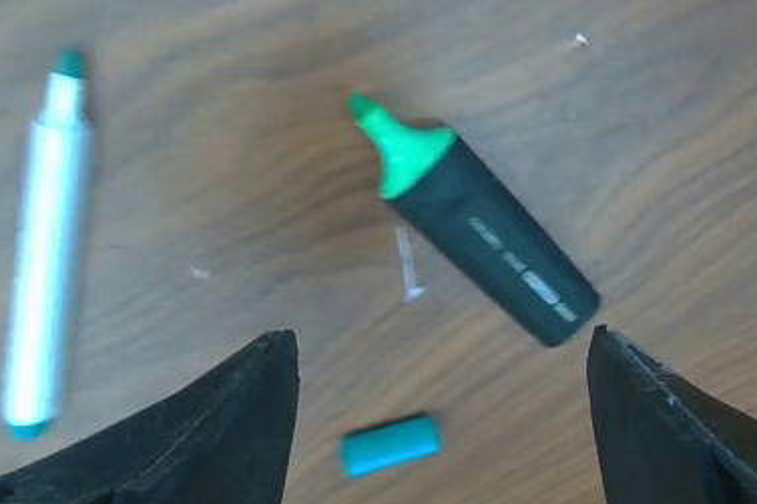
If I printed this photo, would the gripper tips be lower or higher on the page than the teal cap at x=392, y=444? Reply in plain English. The gripper tips are higher in the photo.
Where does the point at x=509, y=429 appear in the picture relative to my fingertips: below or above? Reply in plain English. In the picture, the point at x=509, y=429 is below the fingertips.
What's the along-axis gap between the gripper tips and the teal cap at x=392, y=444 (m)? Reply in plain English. The forward offset of the teal cap at x=392, y=444 from the gripper's fingertips along the tool axis is 0.031 m.
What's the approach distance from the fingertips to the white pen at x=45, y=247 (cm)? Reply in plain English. In the pointing direction, the distance still to close between the jaws and the white pen at x=45, y=247 is 5.4 cm.
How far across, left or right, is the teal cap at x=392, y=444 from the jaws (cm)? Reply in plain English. Centering the tool tip on the teal cap at x=392, y=444 calls for a sideways translation of 1.6 cm to the left.
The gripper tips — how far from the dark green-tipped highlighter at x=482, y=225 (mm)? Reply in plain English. The dark green-tipped highlighter at x=482, y=225 sits 80 mm from the gripper's fingertips.
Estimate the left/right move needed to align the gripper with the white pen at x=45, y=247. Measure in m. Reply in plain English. Relative to the jaws, the side-to-side position of the white pen at x=45, y=247 is 0.107 m to the left.
